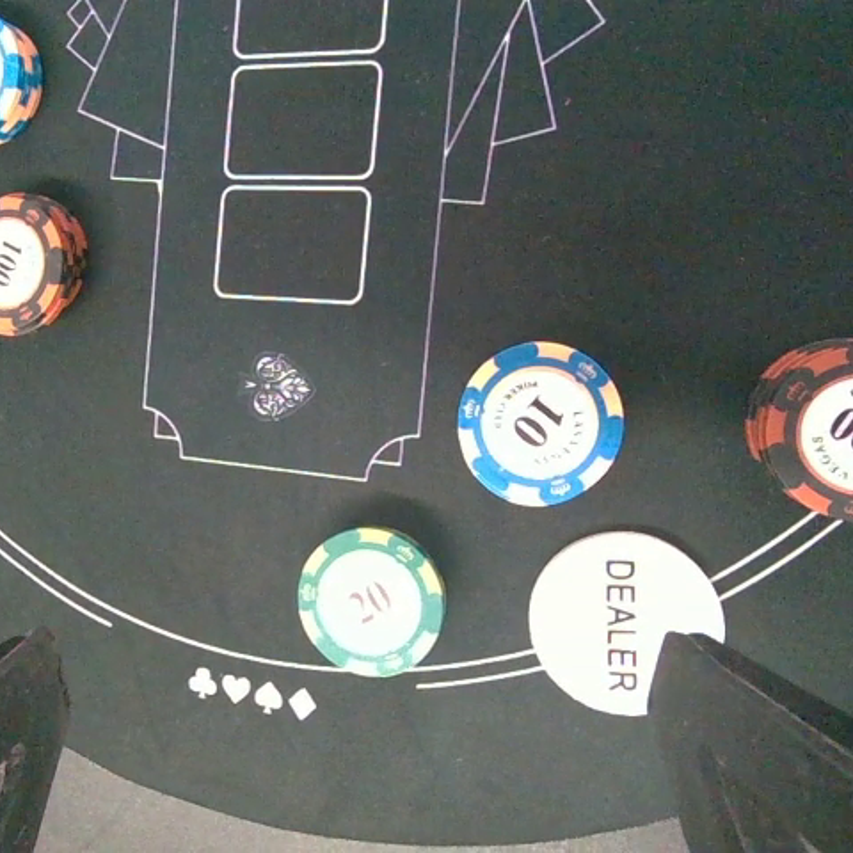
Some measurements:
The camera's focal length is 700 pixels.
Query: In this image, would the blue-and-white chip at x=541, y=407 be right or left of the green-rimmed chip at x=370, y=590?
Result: Right
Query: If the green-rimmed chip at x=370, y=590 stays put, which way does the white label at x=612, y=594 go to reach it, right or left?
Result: Left
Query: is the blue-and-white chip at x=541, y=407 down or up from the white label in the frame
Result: Up
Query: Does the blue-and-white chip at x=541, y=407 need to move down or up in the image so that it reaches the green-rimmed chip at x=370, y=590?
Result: Down
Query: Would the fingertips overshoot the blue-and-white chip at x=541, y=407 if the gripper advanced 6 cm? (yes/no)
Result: No
